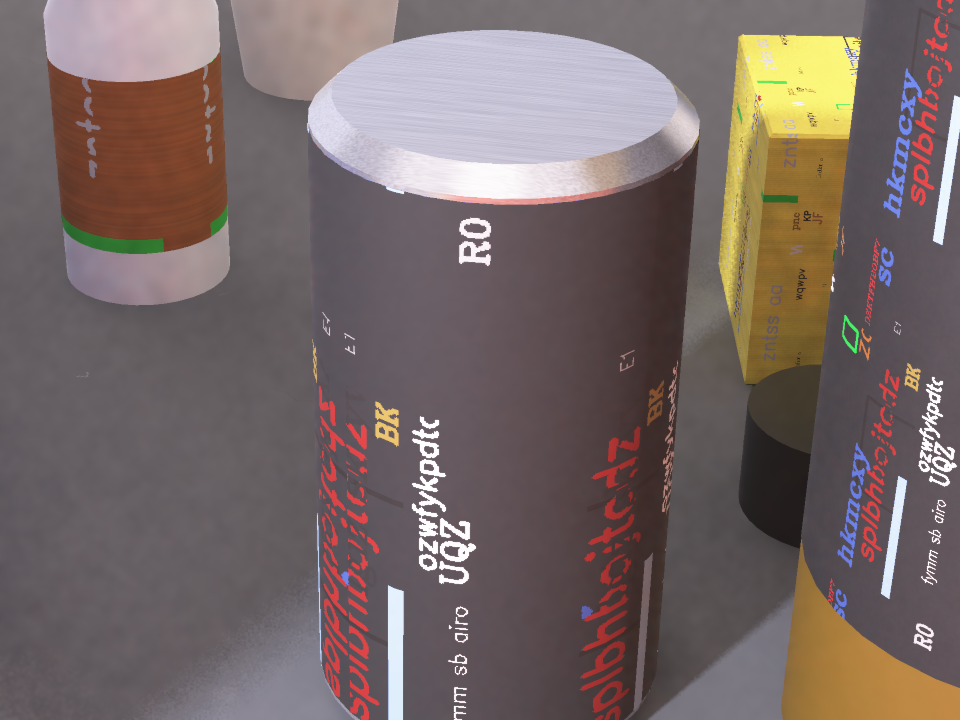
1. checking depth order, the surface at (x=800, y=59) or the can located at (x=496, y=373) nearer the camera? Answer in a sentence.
Looking at the surface at (x=800, y=59) and the can located at (x=496, y=373), what sits nearer the lens is the can located at (x=496, y=373).
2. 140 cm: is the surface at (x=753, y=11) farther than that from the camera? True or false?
false
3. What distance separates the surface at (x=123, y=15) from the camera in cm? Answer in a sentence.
The distance between the camera and the surface at (x=123, y=15) comes out to 49 cm.
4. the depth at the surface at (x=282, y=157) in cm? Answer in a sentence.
The surface at (x=282, y=157) sits 61 cm from the camera.
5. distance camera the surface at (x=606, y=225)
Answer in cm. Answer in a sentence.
The surface at (x=606, y=225) has a depth from the camera of 32 cm.
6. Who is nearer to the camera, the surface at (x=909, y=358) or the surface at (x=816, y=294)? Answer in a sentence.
Of the surface at (x=909, y=358) and the surface at (x=816, y=294), the lower depth value goes to the surface at (x=909, y=358).
